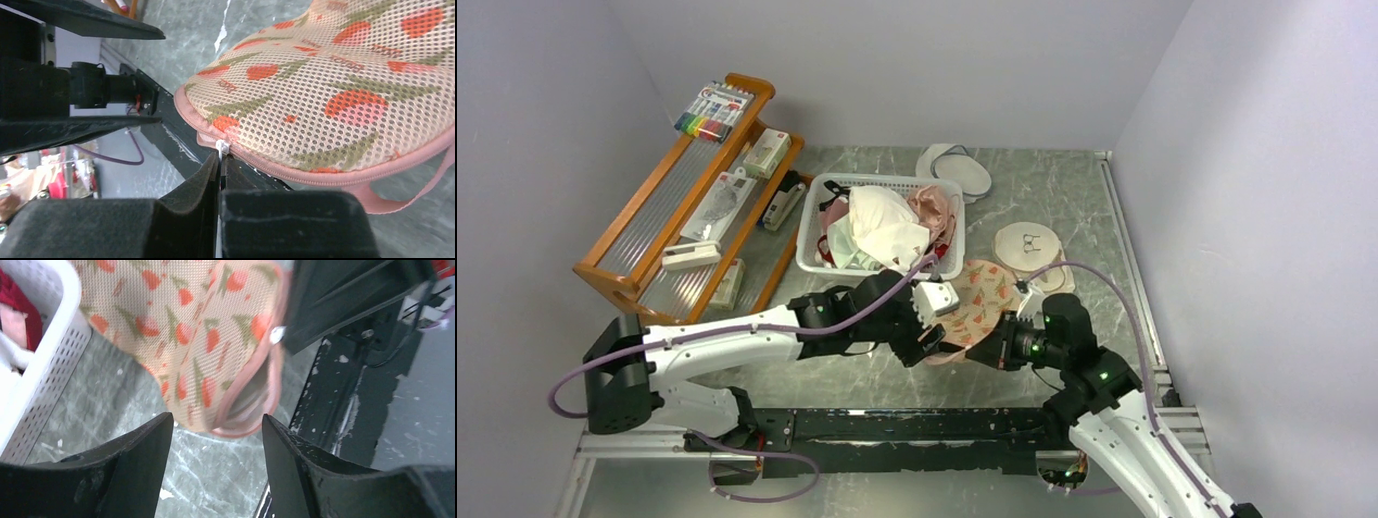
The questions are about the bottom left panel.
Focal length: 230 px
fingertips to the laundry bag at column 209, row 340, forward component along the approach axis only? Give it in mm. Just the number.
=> 76
